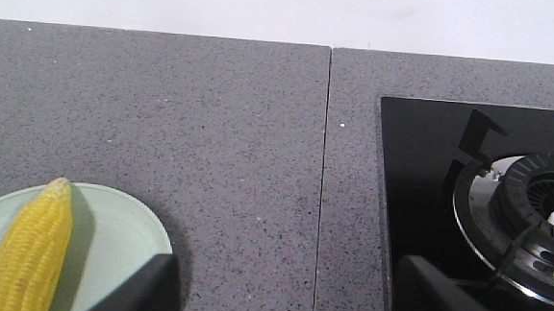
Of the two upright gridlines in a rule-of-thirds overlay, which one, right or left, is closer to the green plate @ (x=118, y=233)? left
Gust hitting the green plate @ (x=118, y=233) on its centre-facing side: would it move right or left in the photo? left
